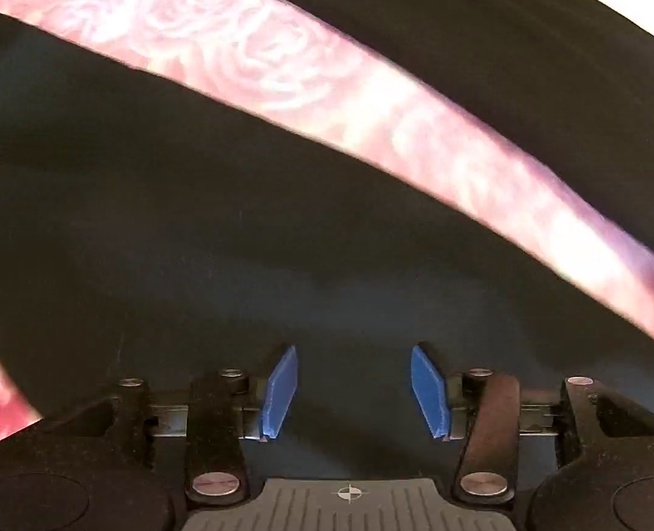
[INFO] the point at (25, 502) distance from viewpoint (cm): 4.8
[INFO] the point at (503, 442) camera range (cm): 7.0
[INFO] sensor-to-point at (479, 462) distance (cm): 6.5
[INFO] the point at (425, 505) depth (from camera) (cm): 5.7
[INFO] viewer distance to the point at (560, 528) (cm): 4.7
[INFO] the point at (501, 473) to the point at (479, 462) straight line (cm): 0.5
